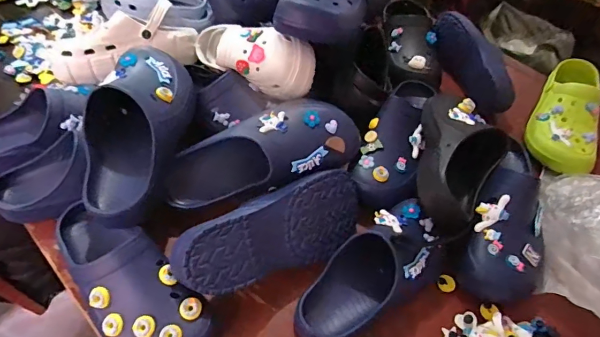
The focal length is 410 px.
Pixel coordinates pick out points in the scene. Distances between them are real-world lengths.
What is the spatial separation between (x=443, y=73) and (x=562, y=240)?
38.4 cm

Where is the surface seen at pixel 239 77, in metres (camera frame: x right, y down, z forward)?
(-0.103, -0.154, 0.703)

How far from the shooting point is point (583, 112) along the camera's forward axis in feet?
2.328

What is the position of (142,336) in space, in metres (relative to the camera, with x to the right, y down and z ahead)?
(-0.174, 0.185, 0.456)

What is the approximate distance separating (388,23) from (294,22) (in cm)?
32.5

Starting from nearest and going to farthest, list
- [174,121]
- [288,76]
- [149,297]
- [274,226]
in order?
1. [149,297]
2. [274,226]
3. [174,121]
4. [288,76]

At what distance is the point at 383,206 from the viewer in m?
0.611

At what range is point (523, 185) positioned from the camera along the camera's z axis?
573mm

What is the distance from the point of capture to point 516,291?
0.547m

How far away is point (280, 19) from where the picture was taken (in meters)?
0.634

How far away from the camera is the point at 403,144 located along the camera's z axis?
0.652 m

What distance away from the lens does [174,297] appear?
1.598 ft

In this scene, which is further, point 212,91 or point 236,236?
point 212,91

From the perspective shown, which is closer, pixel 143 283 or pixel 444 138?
pixel 143 283

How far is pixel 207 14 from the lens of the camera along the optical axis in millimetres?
835

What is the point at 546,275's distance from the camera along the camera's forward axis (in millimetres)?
571

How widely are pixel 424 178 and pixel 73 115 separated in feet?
1.744

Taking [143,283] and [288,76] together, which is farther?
[288,76]

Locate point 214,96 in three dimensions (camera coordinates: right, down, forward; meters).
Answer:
(-0.139, -0.116, 0.671)

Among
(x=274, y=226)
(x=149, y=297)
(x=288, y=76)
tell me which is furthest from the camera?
(x=288, y=76)

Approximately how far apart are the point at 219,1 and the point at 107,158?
0.401 meters

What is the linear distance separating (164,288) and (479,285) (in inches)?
15.95

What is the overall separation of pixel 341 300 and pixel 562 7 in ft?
7.165
